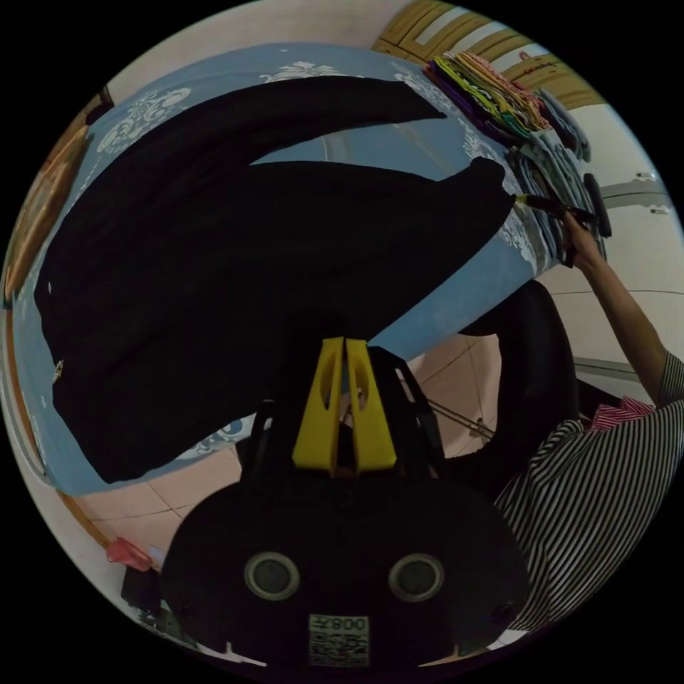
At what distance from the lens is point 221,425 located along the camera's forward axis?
202 millimetres

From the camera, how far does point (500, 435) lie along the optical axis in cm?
34.9

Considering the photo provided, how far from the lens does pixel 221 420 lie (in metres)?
0.200

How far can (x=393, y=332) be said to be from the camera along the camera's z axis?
27.0 centimetres
